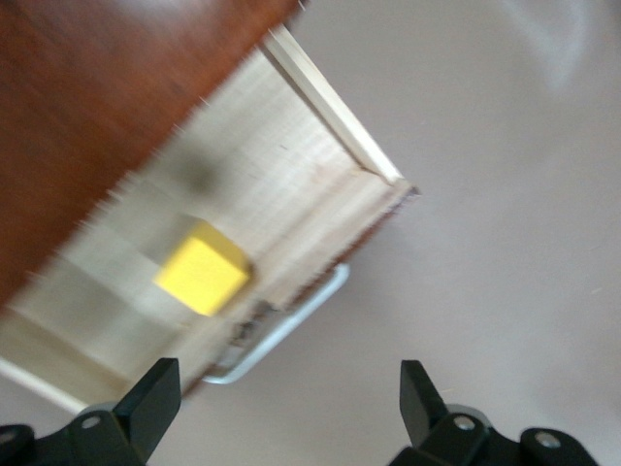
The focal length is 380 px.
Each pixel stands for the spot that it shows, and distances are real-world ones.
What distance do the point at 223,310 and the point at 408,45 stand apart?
13.83 inches

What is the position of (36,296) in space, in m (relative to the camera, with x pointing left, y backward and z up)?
(0.238, -0.320, -0.051)

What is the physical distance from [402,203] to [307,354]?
0.320 m

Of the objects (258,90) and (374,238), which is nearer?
(258,90)

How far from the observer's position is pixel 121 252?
32.2 centimetres

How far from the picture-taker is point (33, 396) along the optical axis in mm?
472

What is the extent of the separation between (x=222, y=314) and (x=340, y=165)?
0.162 metres

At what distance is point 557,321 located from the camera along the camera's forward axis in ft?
1.916

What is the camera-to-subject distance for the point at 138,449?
4.72 inches

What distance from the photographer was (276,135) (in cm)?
30.9

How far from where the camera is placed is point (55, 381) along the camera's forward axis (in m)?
0.316

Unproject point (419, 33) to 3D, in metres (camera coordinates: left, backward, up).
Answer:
(-0.120, -0.422, 0.230)

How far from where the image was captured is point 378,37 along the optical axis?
0.416m

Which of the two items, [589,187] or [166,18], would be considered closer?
[166,18]

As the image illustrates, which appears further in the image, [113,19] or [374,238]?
[374,238]

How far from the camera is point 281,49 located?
0.245 metres

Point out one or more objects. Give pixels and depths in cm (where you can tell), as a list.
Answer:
- block (202, 268): 29.3 cm
- handle (292, 326)

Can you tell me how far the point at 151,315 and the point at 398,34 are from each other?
1.289ft
